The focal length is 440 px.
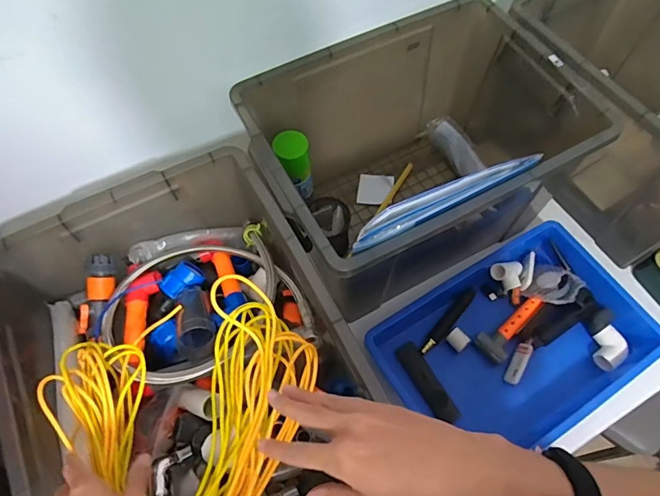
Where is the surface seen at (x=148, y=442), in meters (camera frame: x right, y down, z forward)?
(-0.212, 0.228, 0.515)

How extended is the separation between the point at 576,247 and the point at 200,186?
66.4cm

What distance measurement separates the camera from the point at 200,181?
2.282ft

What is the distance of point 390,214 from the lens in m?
0.548

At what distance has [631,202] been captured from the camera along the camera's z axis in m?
0.803

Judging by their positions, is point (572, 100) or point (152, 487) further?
point (572, 100)

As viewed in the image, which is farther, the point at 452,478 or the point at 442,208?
the point at 442,208

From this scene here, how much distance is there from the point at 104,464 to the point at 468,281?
0.631 metres

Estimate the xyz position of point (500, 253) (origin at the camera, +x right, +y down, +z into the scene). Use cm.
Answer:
(34.1, 1.2, 85.3)

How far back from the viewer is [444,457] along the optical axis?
0.939ft

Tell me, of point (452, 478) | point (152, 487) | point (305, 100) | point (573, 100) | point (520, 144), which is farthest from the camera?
point (520, 144)

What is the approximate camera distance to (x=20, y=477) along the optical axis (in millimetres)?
444

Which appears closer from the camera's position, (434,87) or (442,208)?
(442,208)

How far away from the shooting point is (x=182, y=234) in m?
0.693

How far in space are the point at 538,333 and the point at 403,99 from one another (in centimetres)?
51.4

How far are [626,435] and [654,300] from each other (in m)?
0.381

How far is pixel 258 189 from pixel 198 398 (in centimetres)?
28.4

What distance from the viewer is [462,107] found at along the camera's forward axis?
93.0cm

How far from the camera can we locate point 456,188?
0.573 metres

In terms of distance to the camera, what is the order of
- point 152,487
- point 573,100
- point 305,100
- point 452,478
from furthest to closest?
point 305,100 → point 573,100 → point 152,487 → point 452,478

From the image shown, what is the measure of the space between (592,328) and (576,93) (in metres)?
0.407

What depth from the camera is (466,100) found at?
2.995ft

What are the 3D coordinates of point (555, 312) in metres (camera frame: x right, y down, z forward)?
(0.396, 0.112, 0.744)
